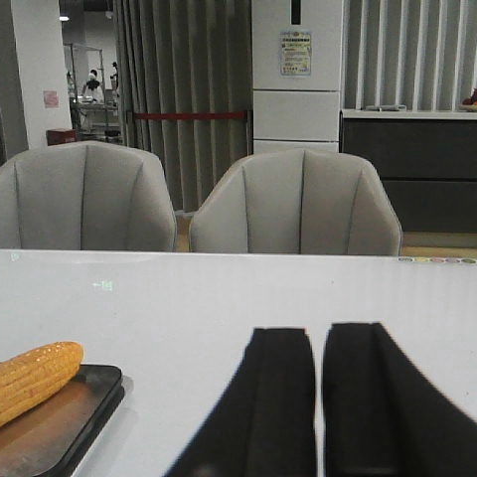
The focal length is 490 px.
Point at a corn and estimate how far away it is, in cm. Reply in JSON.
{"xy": [28, 378], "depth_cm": 38.4}
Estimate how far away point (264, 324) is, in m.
0.632
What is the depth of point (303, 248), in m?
1.196
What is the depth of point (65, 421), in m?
0.380
